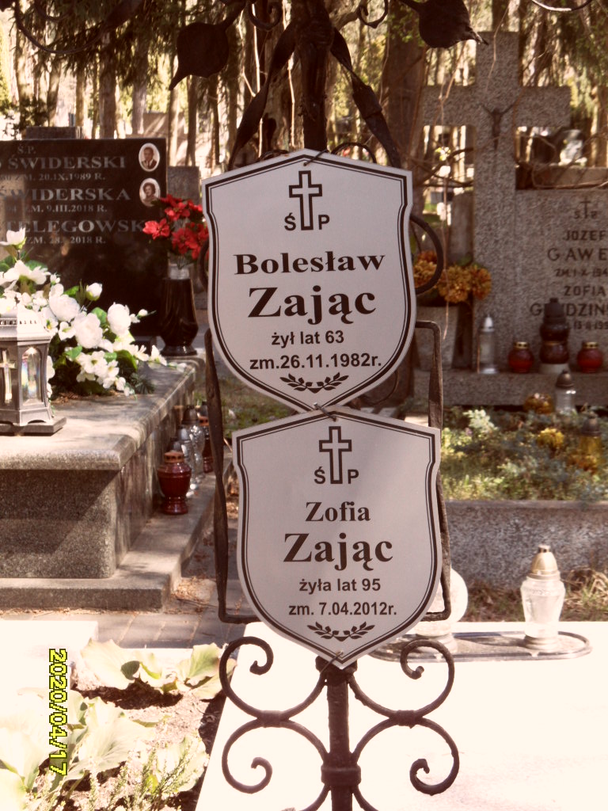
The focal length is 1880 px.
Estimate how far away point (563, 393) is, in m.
7.556
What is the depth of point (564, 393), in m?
7.556
